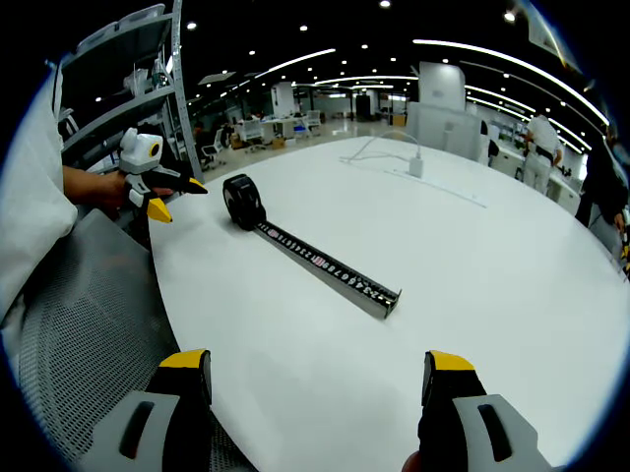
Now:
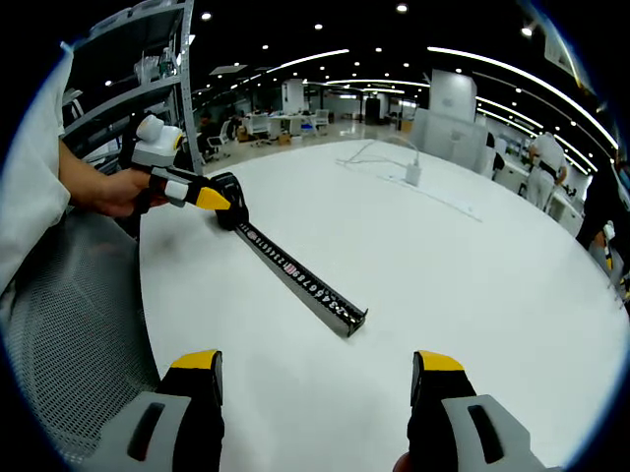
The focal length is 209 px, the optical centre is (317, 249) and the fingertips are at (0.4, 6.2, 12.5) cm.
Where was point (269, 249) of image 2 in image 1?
[293, 245]
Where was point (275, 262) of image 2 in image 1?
[302, 256]
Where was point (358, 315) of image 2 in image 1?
[392, 297]
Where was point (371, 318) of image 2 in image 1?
[402, 299]
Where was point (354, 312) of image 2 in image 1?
[388, 294]
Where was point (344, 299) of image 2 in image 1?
[376, 284]
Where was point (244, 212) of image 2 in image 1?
[261, 212]
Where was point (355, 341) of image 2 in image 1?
[391, 322]
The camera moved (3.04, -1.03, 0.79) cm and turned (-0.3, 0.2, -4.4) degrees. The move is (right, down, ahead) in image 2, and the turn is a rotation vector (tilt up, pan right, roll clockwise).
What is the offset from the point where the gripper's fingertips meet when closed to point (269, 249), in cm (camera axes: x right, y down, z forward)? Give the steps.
Same point in image 1: (293, 245)
Lens distortion: small
Corrected for the turn = (293, 245) rotated by (0.3, -0.2, 4.4) degrees = (293, 242)
Disparity in x = 293 - 269 = 24 px
Pixels from centre = 293 - 317 = -24 px
Depth = (focal length × move right - pixels from centre × move ahead) / disparity = (209 × 3.04 - (-24) × 0.79) / 24 = (635.36 - (-18.96)) / 24 = 654.32 / 24 = 27.3 cm
Right of the camera ≈ -6.5 cm
Down from the camera ≈ 0.0 cm
Offset = (right, down, depth) - fingertips = (-6.5, 0.0, 27.3) - (0.4, 6.2, 12.5) = (-6.9, -6.2, 14.8) cm
Between the fingers? no
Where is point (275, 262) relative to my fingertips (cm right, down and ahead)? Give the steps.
Same point in image 1: (302, 256)
Lens distortion: small
Corrected for the turn = (302, 256) rotated by (0.3, -0.2, 4.4) degrees = (301, 254)
Disparity in x = 301 - 275 = 26 px
Pixels from centre = 301 - 317 = -16 px
Depth = (focal length × move right - pixels from centre × move ahead) / disparity = (209 × 3.04 - (-16) × 0.79) / 26 = (635.36 - (-12.64)) / 26 = 648 / 26 = 24.9 cm
Right of the camera ≈ -5.2 cm
Down from the camera ≈ 1.6 cm
Offset = (right, down, depth) - fingertips = (-5.2, 1.6, 24.9) - (0.4, 6.2, 12.5) = (-5.6, -4.6, 12.4) cm
Between the fingers? no
